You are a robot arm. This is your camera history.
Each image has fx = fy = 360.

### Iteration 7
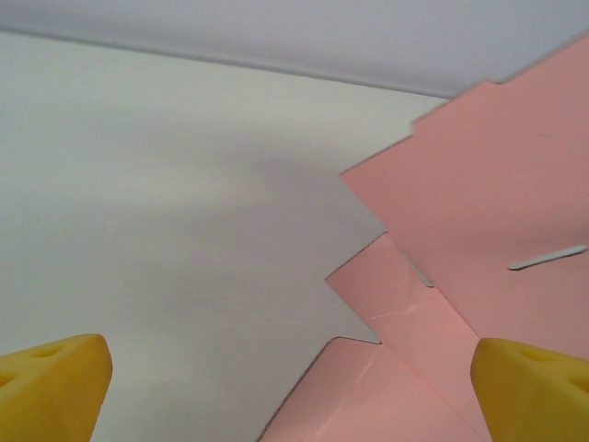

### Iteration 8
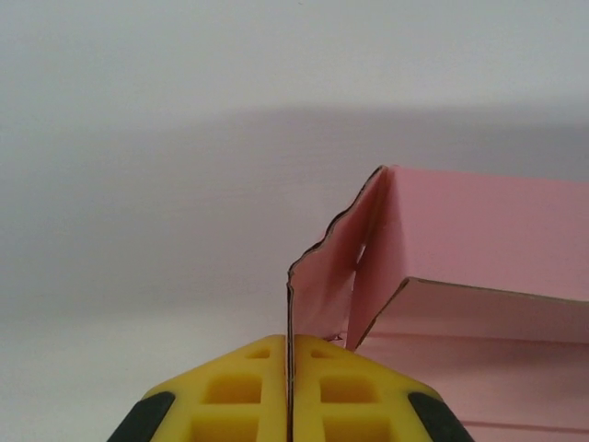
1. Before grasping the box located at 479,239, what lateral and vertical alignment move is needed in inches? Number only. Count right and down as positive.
[1.6, -1.3]
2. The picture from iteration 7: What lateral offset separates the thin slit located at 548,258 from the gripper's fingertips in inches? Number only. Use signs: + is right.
4.5
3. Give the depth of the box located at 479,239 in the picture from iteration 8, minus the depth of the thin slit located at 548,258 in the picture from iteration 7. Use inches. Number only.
-3.2
